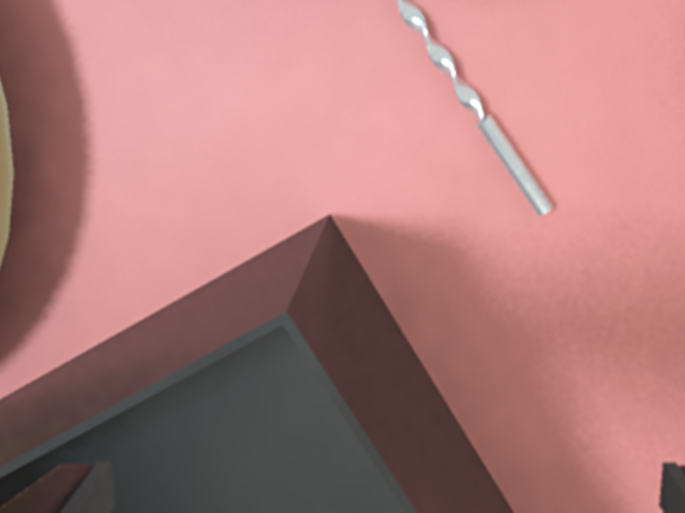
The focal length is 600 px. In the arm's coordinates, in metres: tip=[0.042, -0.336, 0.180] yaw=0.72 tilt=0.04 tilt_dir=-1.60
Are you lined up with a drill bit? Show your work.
Drill bit: pixel (476, 109)
Where the gripper would land: (394, 277)
Offset right in the image ≈ 0.024 m
Offset up in the image ≈ 0.055 m
Image right, in the arm's axes = (cos(yaw), sin(yaw)) = (cos(0.72), sin(0.72)) = (0.752, 0.659)
Image up, in the arm's axes = (-sin(yaw), cos(yaw)) = (-0.659, 0.752)
Move = offset right · image right + offset up · image up = 0.024 · (0.752, 0.659) + 0.055 · (-0.659, 0.752) = (-0.018, 0.057) m
Goal = tip + move = (0.042, -0.336) + (-0.018, 0.057) = (0.024, -0.279) m
Length of the move = √((-0.018)² + 0.057²) = 0.060 m
Lined up (within 0.02 m)? 0.060 ≥ 0.02, so no
